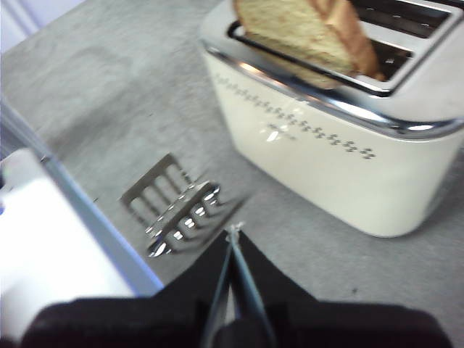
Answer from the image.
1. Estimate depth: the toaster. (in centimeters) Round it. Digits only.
23
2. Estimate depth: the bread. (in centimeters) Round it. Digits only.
22
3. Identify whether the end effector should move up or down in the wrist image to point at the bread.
up
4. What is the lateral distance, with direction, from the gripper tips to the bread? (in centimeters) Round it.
right 6
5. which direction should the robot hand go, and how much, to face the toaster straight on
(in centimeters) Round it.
right 9, up 1
